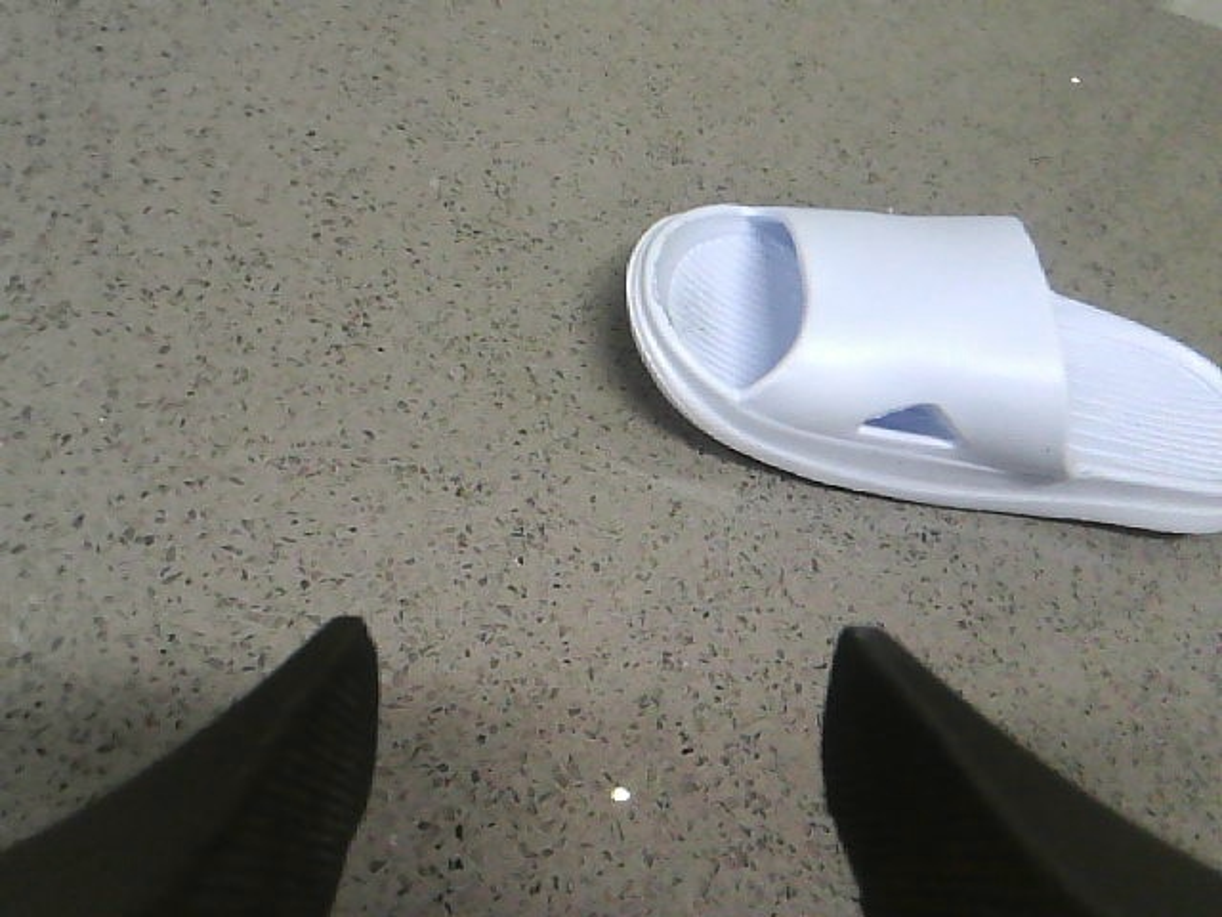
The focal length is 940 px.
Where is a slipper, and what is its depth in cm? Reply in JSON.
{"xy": [888, 354], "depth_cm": 26.6}
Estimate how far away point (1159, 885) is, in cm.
6.6
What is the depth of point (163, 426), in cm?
23.6
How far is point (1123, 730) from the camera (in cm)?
28.4
